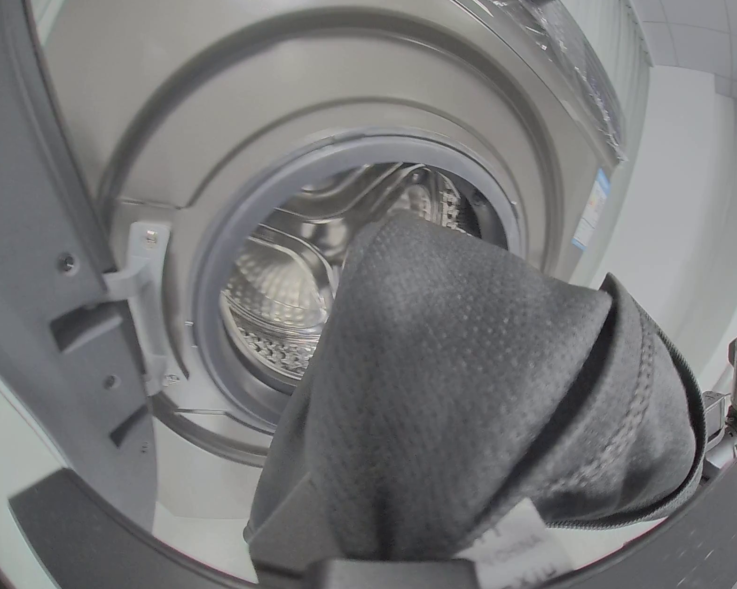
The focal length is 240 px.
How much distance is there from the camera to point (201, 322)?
0.493 feet

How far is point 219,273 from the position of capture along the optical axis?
13.9 centimetres

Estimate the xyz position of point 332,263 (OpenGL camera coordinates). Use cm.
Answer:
(-7.3, 6.2, -48.2)

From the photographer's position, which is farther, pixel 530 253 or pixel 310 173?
pixel 530 253

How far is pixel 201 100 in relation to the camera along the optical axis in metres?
0.091

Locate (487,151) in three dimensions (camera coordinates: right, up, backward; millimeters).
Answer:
(95, 117, -163)

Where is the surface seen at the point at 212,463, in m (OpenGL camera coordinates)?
(-0.177, -0.189, -0.219)

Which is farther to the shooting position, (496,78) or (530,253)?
(530,253)

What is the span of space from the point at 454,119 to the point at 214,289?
0.201 m

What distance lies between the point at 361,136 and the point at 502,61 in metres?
0.127

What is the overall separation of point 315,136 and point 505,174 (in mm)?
164

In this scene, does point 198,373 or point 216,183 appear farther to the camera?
point 198,373

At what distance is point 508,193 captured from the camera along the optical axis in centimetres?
18.5

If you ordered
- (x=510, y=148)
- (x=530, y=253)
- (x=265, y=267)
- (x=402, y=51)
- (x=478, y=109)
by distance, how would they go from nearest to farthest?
(x=402, y=51), (x=478, y=109), (x=510, y=148), (x=530, y=253), (x=265, y=267)

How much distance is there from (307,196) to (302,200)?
0.010m

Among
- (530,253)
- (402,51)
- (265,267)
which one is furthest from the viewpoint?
(265,267)

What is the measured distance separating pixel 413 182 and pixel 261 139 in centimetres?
39.9

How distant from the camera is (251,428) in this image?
21.9 centimetres

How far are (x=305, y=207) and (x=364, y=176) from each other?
122 mm

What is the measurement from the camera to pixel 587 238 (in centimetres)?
27.1

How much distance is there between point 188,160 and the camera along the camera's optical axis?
0.347ft

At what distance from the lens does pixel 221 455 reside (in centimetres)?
21.8

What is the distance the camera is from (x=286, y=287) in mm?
491
